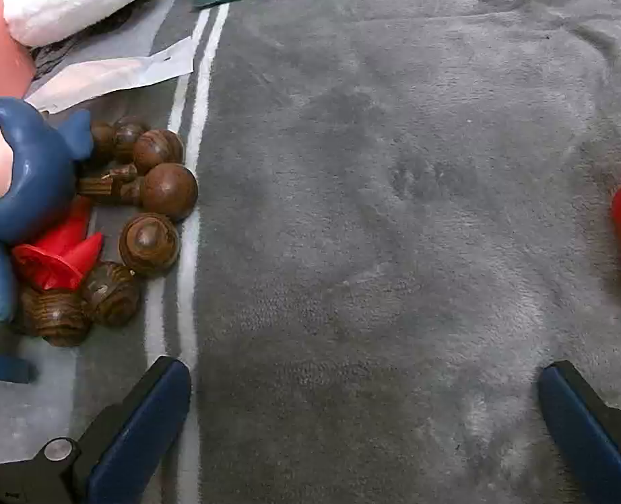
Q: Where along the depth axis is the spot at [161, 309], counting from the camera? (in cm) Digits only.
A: 9.8
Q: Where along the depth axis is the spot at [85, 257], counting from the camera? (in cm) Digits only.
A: 10.0
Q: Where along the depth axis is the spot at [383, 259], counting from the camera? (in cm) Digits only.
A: 9.7
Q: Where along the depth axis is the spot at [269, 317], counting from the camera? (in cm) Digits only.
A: 9.3
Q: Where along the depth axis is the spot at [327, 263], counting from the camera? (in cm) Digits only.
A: 9.9
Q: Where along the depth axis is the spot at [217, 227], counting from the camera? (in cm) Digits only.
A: 10.9
